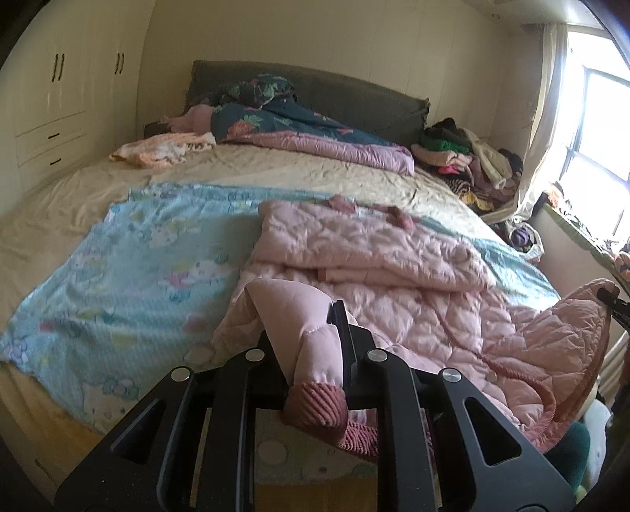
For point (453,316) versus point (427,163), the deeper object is point (427,163).
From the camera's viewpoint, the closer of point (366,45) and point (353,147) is point (353,147).
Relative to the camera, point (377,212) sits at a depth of 63.1 cm.
